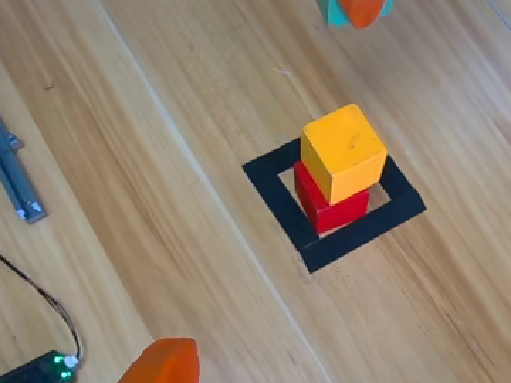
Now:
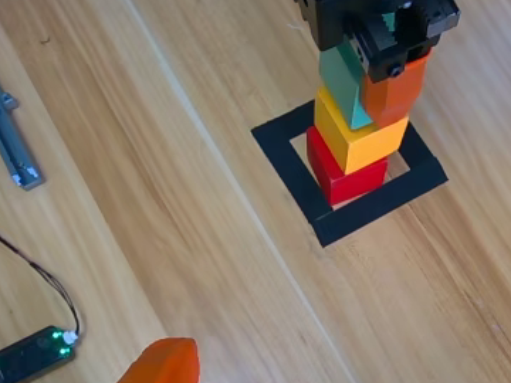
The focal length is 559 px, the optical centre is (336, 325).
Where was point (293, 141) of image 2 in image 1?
[281, 175]
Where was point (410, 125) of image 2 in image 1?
[390, 158]
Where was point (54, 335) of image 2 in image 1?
[56, 359]
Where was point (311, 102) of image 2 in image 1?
[297, 140]
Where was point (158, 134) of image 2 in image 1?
[154, 170]
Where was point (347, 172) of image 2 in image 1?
[331, 202]
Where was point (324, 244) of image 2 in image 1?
[311, 270]
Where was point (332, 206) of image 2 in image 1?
[319, 235]
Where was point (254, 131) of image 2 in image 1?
[245, 166]
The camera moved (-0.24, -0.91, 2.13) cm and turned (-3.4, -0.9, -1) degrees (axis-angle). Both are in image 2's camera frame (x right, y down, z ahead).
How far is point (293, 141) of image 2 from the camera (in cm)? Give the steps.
Match in image 1: (281, 175)
Lens distortion: small
Without the rotation = (281, 175) rotated by (3.4, 0.9, 1) degrees = (292, 138)
Parallax in y = 138 - 141 = -3 px, too small to triangulate
Estimated depth ≈ 39.5 cm
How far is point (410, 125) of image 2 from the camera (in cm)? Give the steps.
Match in image 1: (390, 158)
Lens distortion: small
Without the rotation = (390, 158) rotated by (3.4, 0.9, 1) degrees = (403, 122)
Parallax in x = 403 - 410 = -7 px, too small to triangulate
Estimated depth ≈ 40.0 cm
